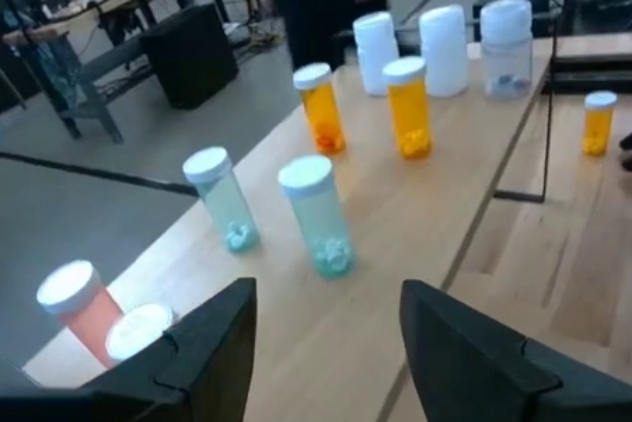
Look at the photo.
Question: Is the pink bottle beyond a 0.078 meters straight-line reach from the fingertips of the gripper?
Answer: yes

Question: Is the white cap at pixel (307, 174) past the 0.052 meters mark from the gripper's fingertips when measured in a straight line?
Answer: yes

